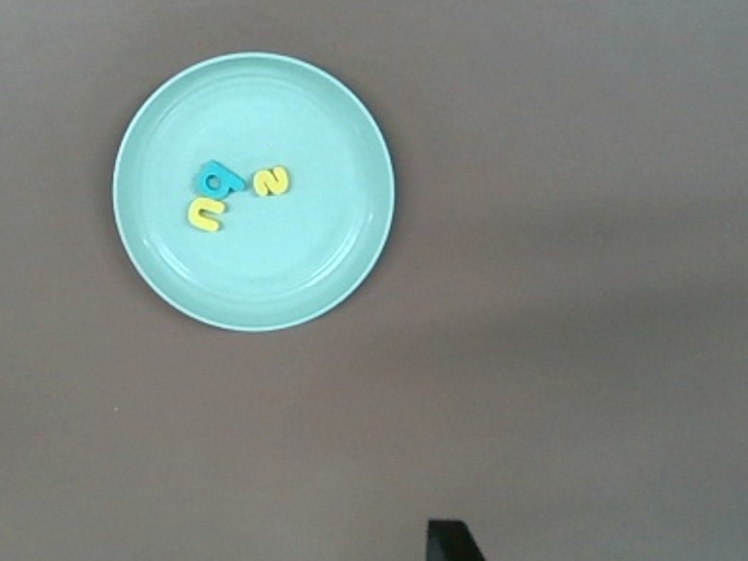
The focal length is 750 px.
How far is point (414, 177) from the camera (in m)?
0.55
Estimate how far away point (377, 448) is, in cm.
60.1
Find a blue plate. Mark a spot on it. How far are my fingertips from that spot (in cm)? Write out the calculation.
Where the fingertips would meet: pixel (215, 536), depth ≈ 16.4 cm
Blue plate: pixel (287, 258), depth ≈ 55.6 cm
Ahead = object depth - fingertip depth = 55.6 - 16.4 = 39.2 cm
Right of the fingertips ≈ 2.8 cm
Down from the fingertips ≈ -6.6 cm
Straight-line distance = sqrt(ahead^2 + right^2 + down^2) = sqrt(39.2^2 + 2.8^2 + (-6.6)^2) = 39.9 cm
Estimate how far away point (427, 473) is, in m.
0.61
